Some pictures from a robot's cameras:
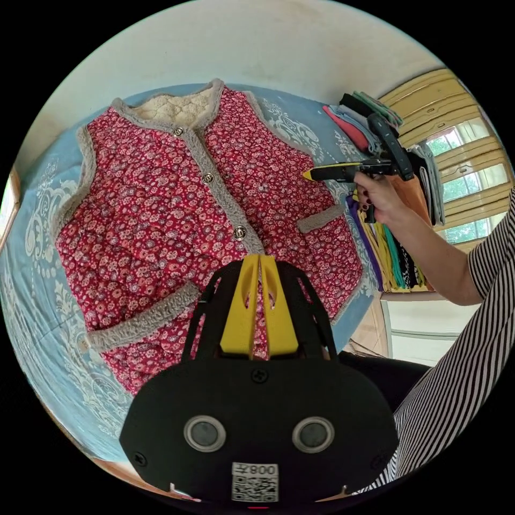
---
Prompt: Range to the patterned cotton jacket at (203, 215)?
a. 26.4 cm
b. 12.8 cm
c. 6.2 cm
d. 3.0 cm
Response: a

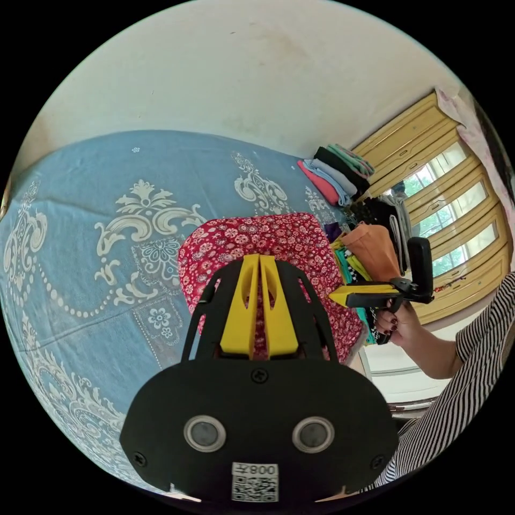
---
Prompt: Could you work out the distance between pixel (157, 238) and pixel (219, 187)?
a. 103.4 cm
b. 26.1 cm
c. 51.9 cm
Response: b

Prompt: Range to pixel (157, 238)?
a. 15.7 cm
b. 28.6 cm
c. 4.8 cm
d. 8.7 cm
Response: b

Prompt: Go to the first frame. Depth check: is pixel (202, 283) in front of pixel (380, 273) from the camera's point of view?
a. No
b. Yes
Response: b

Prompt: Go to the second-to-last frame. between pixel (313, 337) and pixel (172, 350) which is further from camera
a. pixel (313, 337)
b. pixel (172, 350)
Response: b

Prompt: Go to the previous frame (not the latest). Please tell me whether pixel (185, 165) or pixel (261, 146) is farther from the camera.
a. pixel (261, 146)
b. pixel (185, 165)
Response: a

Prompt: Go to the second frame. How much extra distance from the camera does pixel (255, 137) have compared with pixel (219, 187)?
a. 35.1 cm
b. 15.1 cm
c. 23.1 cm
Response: c

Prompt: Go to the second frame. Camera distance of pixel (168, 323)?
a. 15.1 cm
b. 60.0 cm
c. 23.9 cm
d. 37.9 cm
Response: c

